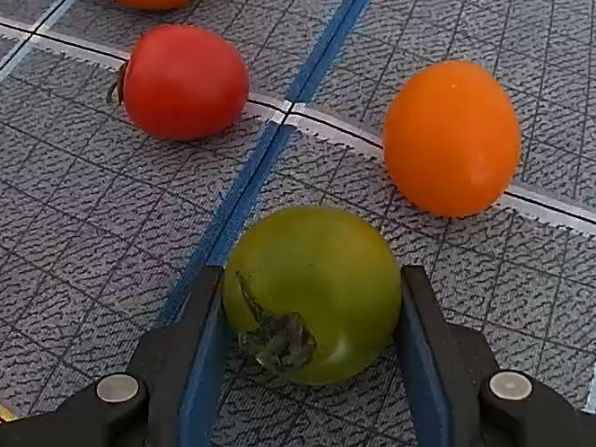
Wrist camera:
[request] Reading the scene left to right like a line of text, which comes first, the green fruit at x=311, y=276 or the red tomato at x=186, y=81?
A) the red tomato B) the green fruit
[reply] A)
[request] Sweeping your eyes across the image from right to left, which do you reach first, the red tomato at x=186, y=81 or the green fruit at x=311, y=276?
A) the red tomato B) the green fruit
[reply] B)
